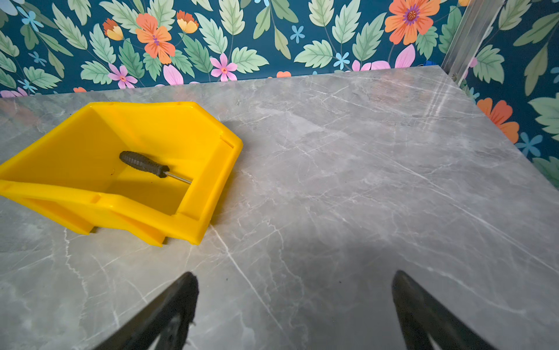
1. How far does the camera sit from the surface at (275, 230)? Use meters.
about 0.195 meters
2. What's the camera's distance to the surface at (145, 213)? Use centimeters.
about 14.7 centimeters
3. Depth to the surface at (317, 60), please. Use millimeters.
about 404 millimeters
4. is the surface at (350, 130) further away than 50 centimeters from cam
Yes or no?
no
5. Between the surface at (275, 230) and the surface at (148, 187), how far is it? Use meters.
about 0.176 meters
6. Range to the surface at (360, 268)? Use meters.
about 0.165 meters
